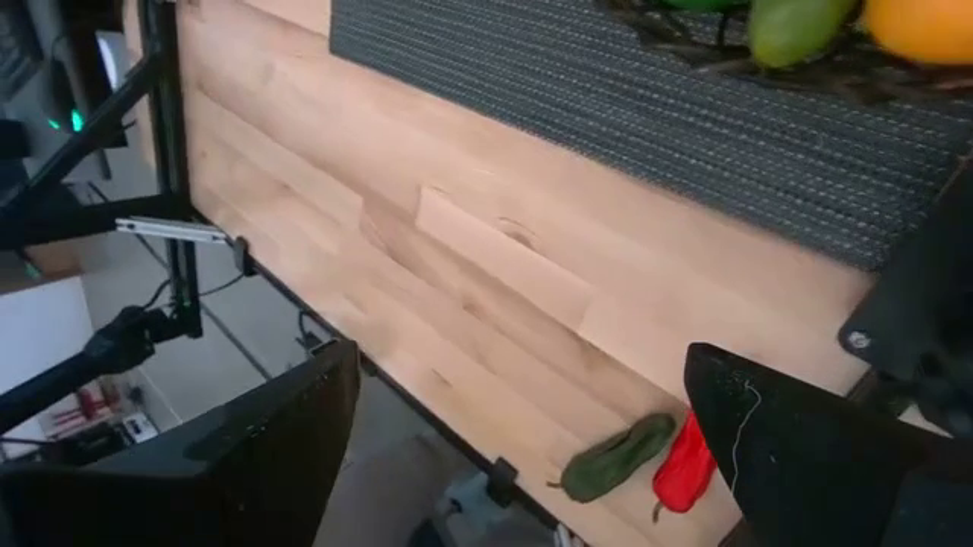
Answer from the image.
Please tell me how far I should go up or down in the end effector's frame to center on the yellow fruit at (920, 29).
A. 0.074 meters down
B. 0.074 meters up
B
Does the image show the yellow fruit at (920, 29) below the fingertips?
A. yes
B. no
B
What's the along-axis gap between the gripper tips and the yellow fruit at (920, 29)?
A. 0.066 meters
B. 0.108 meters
A
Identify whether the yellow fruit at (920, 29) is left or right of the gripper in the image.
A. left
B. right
B
